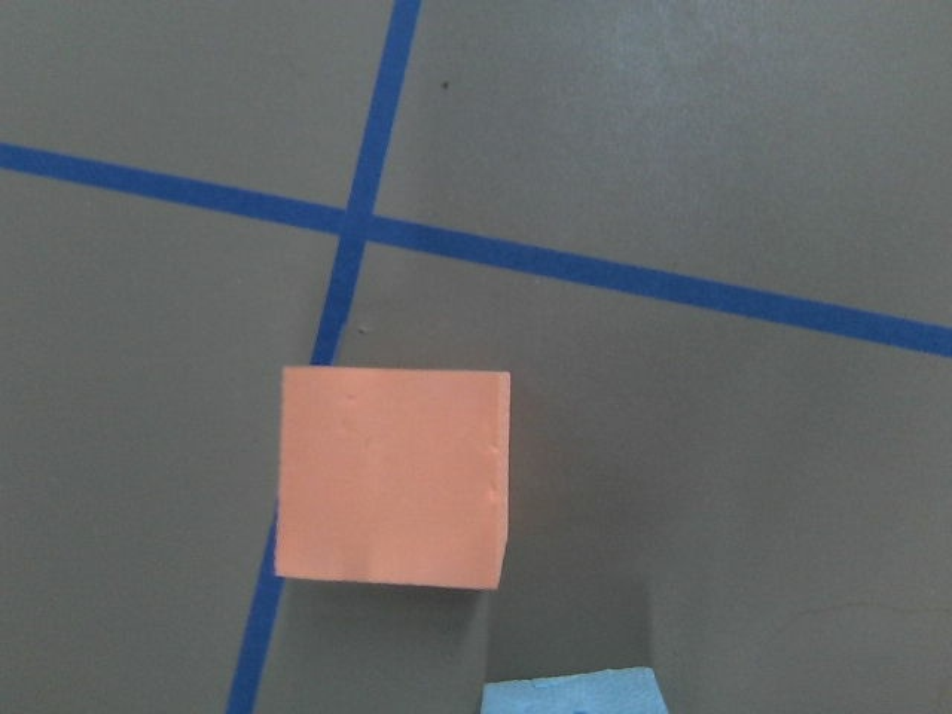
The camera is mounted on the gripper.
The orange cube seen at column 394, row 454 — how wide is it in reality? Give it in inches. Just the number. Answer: 2.5
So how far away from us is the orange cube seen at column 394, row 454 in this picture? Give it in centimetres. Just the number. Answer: 19.3
